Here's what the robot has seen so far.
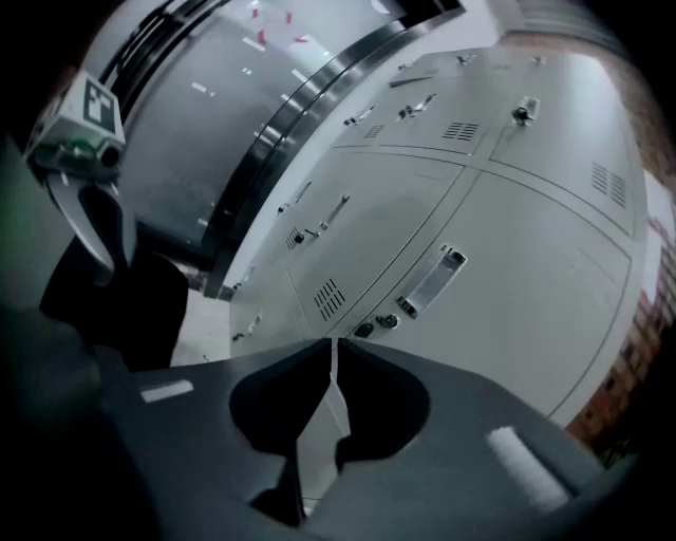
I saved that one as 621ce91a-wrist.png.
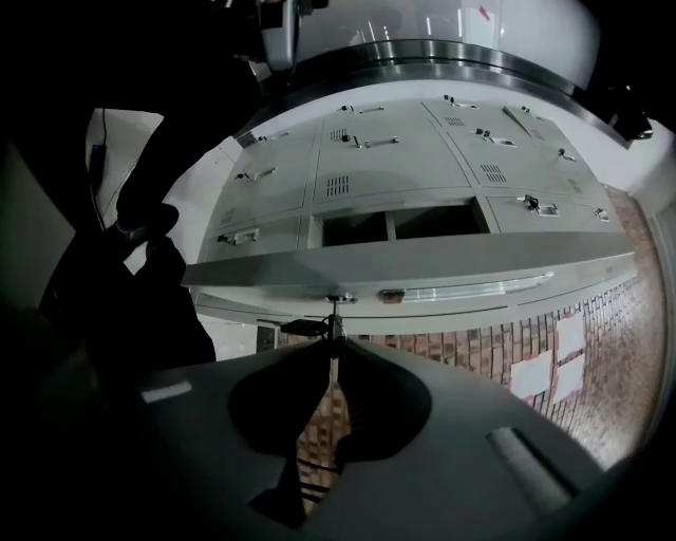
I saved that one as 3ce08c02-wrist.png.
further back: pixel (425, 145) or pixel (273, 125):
Pixel (273, 125)
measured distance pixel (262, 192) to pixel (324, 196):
0.249 meters
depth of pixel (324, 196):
0.401 meters
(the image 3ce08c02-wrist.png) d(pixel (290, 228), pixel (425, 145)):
0.464 meters
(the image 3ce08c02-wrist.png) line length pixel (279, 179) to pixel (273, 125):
0.439 meters
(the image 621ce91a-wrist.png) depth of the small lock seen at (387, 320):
0.214 meters
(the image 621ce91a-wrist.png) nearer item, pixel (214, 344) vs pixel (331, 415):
Pixel (331, 415)
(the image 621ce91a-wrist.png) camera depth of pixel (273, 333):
0.396 meters
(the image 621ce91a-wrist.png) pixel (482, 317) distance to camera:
0.140 meters
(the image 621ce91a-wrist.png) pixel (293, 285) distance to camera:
0.402 meters
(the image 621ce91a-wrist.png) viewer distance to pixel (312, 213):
0.467 meters
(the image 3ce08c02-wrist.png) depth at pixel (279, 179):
0.483 meters
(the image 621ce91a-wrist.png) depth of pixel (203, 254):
0.729 meters
